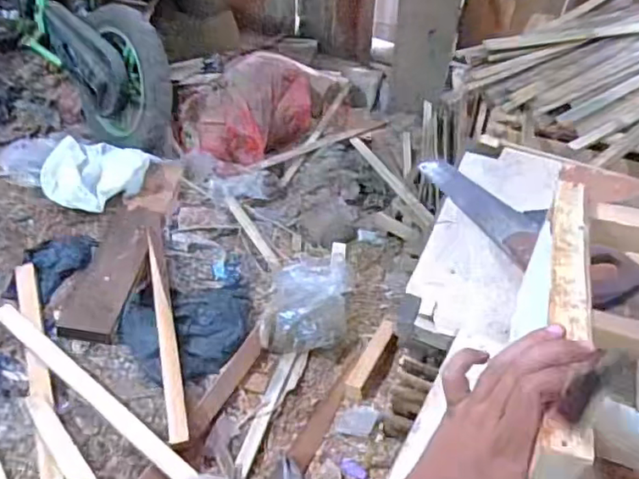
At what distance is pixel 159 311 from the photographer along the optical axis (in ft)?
3.373

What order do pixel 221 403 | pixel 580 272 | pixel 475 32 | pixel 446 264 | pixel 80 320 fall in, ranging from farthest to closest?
1. pixel 475 32
2. pixel 80 320
3. pixel 221 403
4. pixel 446 264
5. pixel 580 272

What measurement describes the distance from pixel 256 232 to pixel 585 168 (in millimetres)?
709

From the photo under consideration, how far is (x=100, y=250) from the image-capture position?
3.993 feet

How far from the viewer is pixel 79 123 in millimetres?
1737

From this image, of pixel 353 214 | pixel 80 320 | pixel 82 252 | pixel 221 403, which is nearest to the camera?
pixel 221 403

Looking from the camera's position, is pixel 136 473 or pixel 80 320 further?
pixel 80 320

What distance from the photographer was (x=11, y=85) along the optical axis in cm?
174.6

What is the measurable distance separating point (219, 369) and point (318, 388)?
17.5cm

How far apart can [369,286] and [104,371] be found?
1.755ft

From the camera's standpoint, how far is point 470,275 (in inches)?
29.62

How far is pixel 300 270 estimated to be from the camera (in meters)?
1.166

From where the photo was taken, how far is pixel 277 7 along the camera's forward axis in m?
1.776

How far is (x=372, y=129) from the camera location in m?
1.605

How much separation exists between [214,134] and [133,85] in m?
0.237

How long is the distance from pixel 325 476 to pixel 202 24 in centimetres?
152.4

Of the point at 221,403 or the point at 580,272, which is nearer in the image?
the point at 580,272

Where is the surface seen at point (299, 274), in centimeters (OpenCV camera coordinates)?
(-3.9, 6.9, 114.9)

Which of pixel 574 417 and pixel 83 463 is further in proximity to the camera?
pixel 83 463

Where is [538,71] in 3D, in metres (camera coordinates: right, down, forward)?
(0.399, -0.307, 1.070)

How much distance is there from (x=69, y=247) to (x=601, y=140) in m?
1.035

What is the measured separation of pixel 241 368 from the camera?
1023 mm

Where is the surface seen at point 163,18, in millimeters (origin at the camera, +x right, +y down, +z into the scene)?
(-515, -729, 1933)
